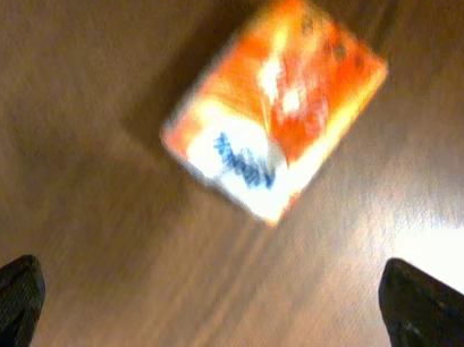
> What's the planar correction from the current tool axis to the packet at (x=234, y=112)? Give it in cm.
Right: 0.9 cm, up: 2.2 cm.
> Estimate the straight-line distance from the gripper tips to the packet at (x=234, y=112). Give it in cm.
Around 6.6 cm.
